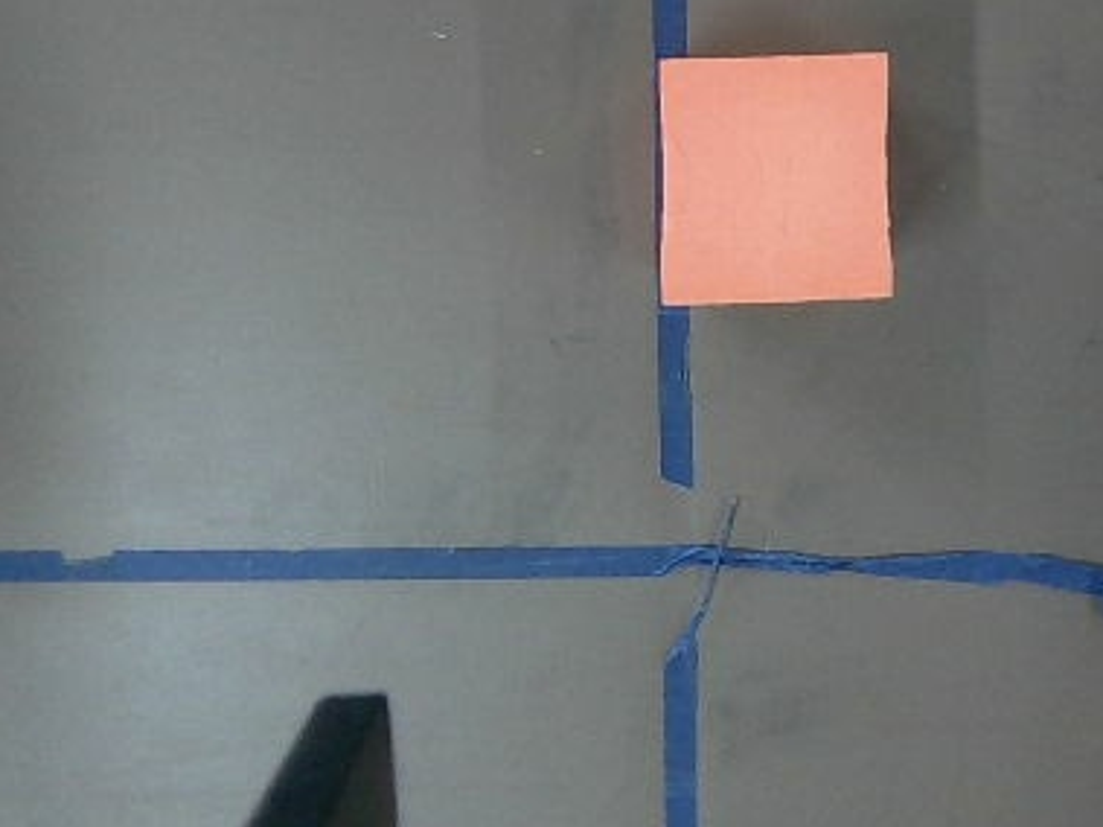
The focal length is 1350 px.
Prompt: Could a parallel gripper set to 3 cm close around the orange block?
Response: no

